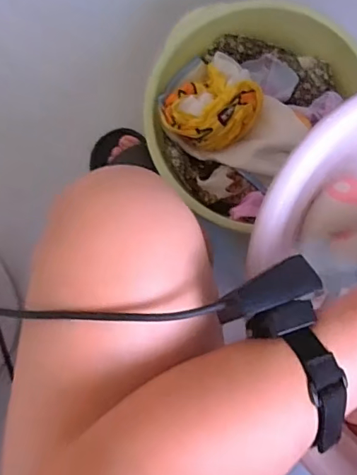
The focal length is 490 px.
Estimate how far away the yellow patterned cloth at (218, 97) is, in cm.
70.9
